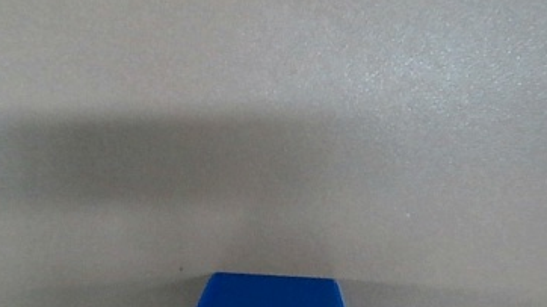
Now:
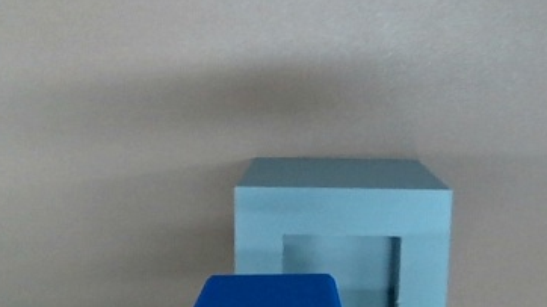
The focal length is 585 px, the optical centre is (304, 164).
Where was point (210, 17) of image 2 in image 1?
out of view
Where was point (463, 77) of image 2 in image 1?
out of view
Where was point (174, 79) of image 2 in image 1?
out of view
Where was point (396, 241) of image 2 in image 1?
out of view
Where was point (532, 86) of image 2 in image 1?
out of view
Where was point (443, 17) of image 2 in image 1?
out of view
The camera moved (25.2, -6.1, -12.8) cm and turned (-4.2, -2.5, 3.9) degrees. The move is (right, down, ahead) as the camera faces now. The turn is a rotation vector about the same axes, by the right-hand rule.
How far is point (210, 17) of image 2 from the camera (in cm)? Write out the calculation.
Match in image 1: out of view, so can't triangulate
Depth ≈ 30.9 cm
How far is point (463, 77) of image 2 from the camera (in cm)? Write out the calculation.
Match in image 1: out of view, so can't triangulate
Depth ≈ 31.2 cm
